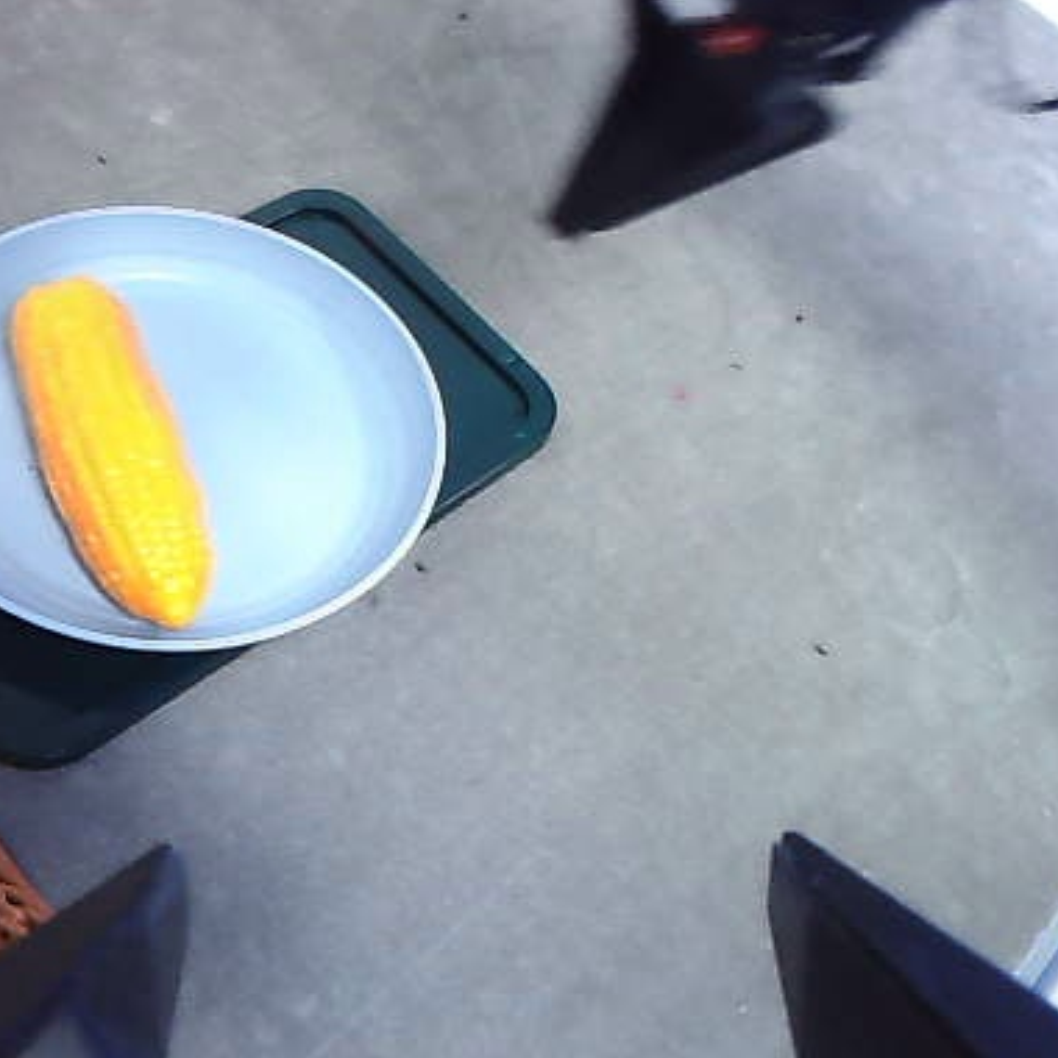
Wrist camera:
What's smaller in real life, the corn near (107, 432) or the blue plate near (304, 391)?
corn
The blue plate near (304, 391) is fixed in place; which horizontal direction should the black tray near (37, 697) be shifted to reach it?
right
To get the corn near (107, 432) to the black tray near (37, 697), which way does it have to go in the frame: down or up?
down
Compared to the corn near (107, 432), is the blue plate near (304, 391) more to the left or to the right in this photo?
right
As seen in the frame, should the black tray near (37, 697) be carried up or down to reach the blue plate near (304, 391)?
up
